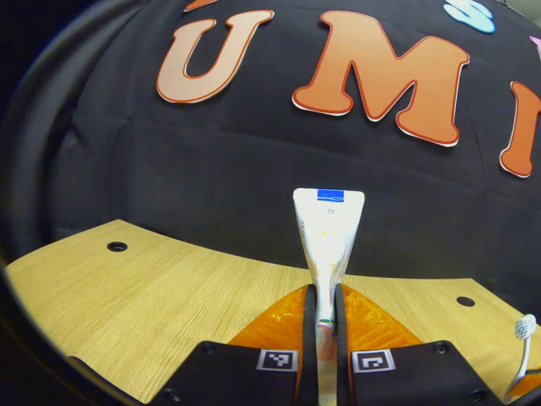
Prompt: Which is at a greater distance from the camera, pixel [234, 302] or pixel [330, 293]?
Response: Pixel [234, 302].

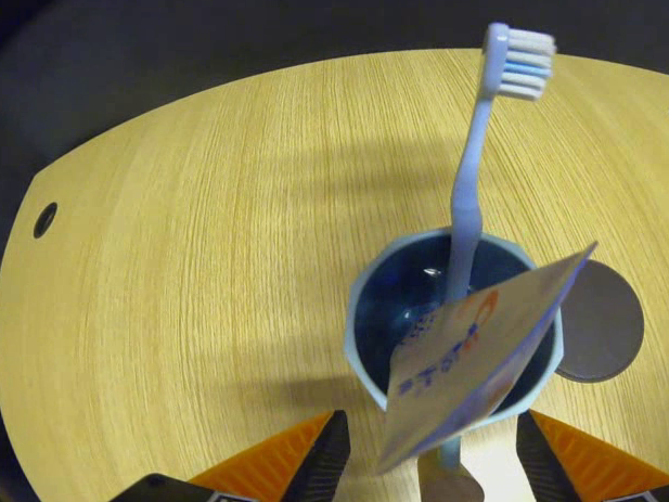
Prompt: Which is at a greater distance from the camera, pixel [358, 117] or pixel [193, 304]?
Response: Pixel [358, 117].

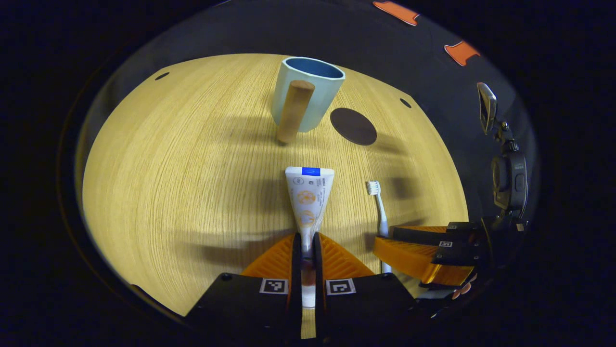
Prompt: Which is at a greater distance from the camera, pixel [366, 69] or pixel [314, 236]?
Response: Pixel [366, 69].

